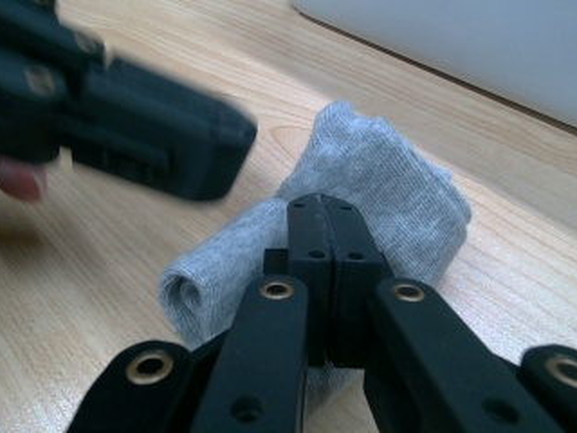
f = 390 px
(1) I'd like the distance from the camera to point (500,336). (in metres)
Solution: It's about 0.109 m away.
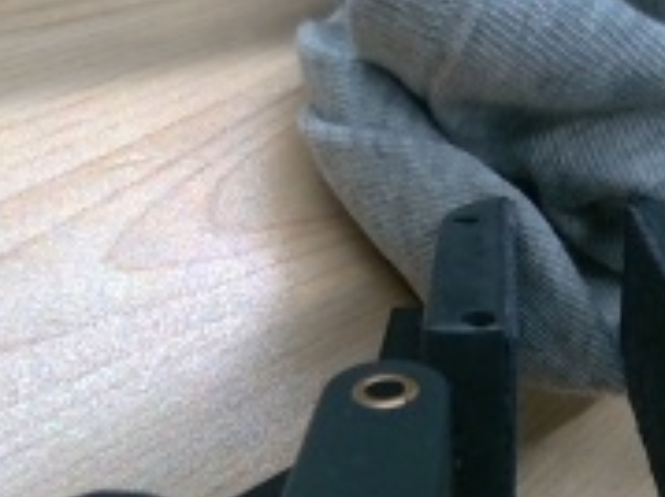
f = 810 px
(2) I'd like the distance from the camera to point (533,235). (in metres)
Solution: It's about 0.093 m away.
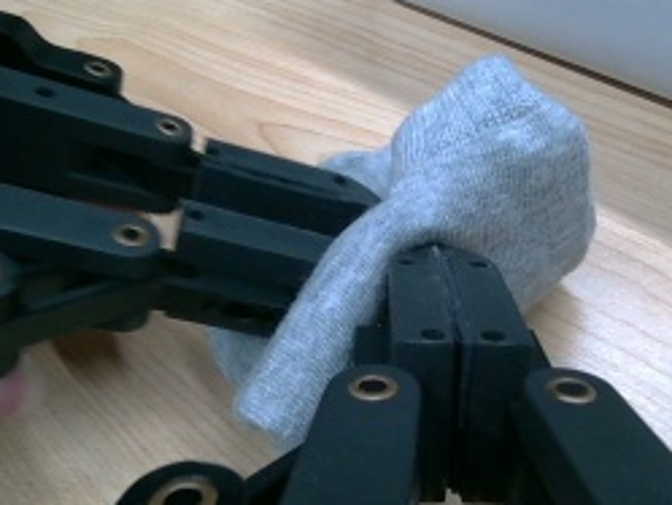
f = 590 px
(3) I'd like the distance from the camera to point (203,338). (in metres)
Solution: It's about 0.156 m away.
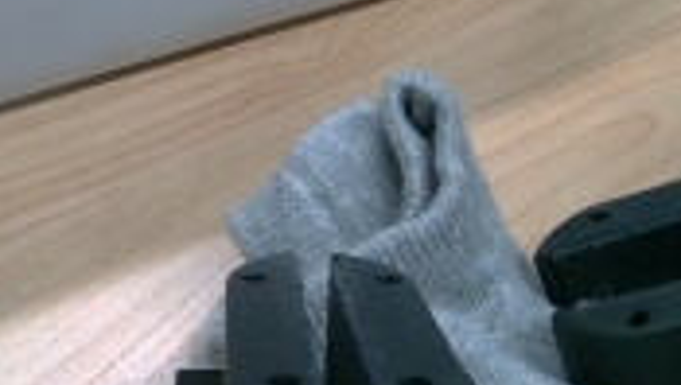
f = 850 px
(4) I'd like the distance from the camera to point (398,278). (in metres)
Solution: It's about 0.096 m away.
